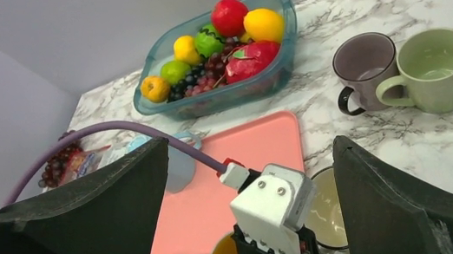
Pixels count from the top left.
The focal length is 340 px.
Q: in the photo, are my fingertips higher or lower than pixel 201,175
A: In the photo, the fingertips appear higher than pixel 201,175.
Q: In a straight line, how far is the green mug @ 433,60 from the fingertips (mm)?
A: That's about 414 mm.
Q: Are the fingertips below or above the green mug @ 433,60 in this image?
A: In the image, the fingertips are below the green mug @ 433,60.
